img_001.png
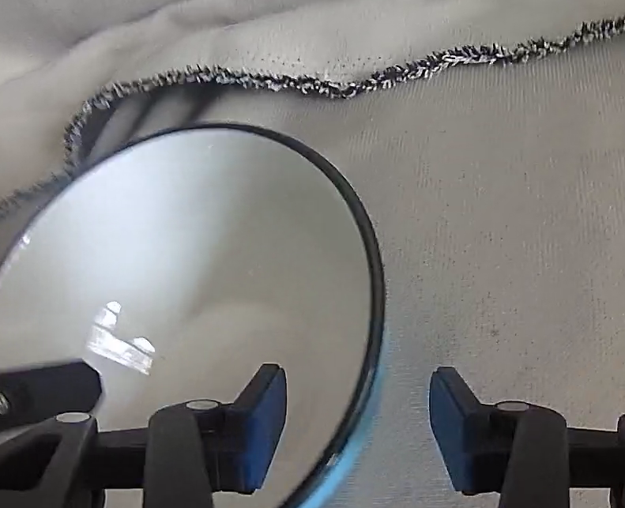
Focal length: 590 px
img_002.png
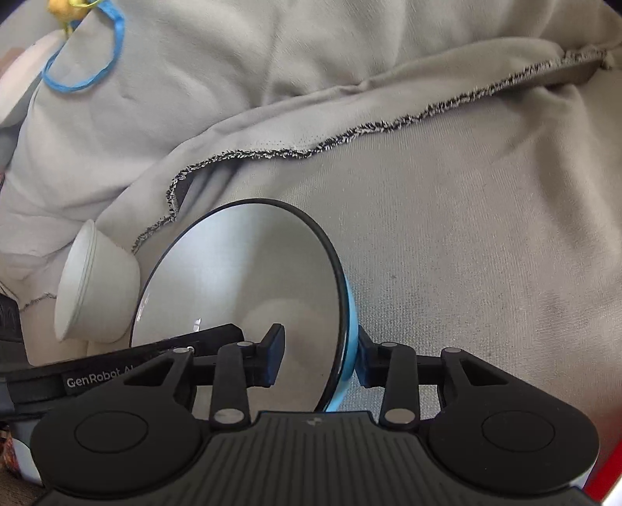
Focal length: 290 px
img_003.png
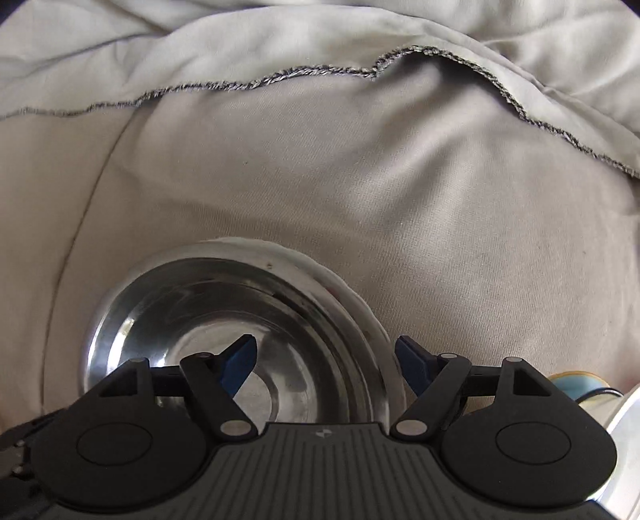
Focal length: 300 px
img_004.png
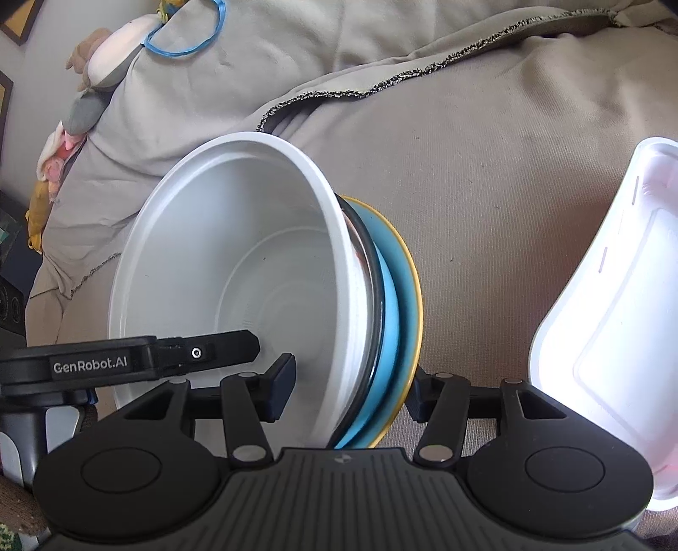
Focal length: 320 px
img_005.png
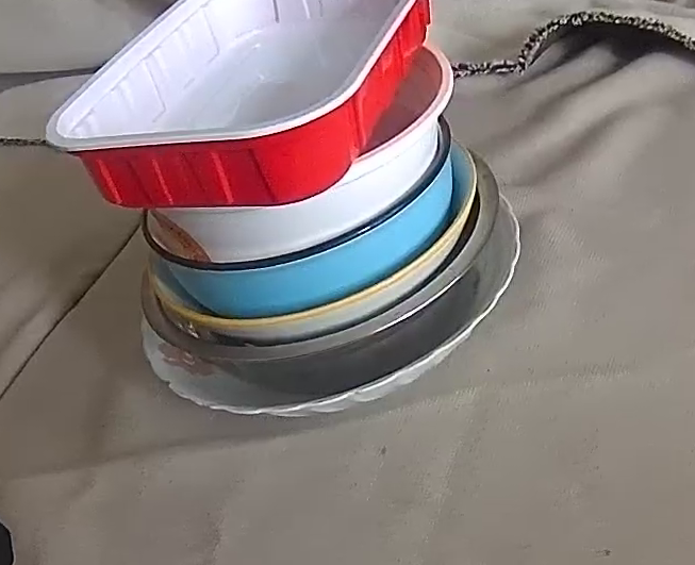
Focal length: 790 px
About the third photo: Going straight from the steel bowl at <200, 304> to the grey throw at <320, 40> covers 10 inches.
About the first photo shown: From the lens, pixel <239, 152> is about 6 inches away.
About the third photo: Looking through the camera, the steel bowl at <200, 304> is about 5 inches away.
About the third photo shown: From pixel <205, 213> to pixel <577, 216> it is 12 inches.
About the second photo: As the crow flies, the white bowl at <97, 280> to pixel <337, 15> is 13 inches.
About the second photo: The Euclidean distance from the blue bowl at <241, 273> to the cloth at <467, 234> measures 5 inches.
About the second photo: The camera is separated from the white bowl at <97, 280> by 9 inches.
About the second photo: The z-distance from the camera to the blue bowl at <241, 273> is 6 inches.
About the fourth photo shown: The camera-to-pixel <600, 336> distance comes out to 5 inches.
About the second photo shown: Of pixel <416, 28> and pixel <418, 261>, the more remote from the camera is pixel <416, 28>.
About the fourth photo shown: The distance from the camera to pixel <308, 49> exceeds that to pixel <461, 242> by 7 inches.
